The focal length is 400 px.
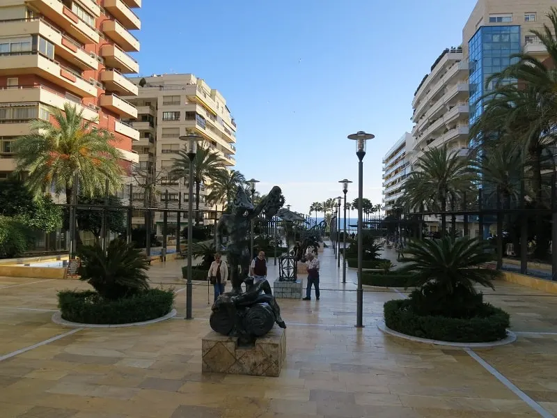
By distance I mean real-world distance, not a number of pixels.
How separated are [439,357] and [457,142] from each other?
48.3 m

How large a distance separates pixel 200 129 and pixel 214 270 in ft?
165

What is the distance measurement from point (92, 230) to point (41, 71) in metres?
12.4

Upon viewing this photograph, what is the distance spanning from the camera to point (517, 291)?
15789 millimetres

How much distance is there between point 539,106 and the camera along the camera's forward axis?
17.7m

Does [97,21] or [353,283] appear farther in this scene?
[97,21]

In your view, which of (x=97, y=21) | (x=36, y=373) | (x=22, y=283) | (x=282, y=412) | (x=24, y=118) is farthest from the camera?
(x=97, y=21)

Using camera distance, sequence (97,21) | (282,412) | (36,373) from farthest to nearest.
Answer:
1. (97,21)
2. (36,373)
3. (282,412)

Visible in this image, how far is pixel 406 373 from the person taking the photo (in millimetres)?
6465

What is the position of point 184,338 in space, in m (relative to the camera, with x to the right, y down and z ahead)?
(-1.97, 2.70, 8.42)

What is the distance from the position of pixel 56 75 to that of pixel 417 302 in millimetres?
31800

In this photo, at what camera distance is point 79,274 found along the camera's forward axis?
9.88 metres

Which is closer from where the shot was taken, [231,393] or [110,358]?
[231,393]

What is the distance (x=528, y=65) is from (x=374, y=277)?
11728 millimetres

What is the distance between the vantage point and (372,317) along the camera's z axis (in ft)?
35.6

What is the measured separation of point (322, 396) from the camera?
554 centimetres

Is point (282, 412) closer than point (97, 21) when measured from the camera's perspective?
Yes

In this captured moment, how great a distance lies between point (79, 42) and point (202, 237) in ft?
65.4

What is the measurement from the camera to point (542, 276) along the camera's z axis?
16688mm

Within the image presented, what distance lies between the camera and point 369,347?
7.90 meters

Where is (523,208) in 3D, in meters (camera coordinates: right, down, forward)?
(10.59, -0.02, 17.41)

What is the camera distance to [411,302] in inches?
361

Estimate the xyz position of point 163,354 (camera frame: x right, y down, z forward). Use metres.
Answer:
(-2.09, 2.64, 7.30)
